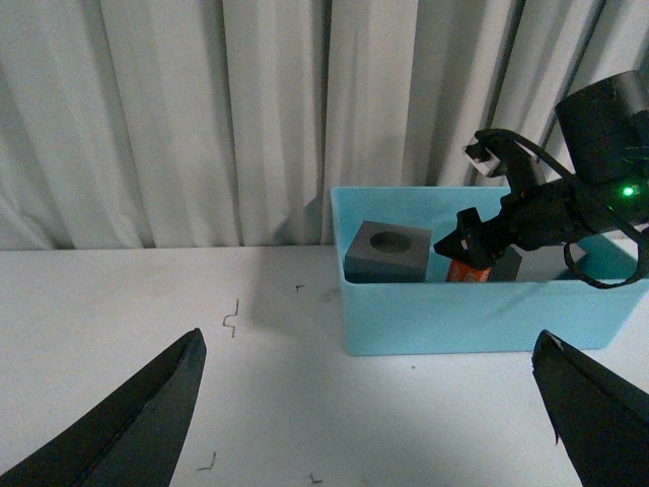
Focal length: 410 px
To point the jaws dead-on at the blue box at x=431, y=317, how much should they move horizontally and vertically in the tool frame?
Right 9.8 centimeters and down 19.1 centimeters.
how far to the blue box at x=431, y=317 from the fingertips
About 32.1 centimeters.
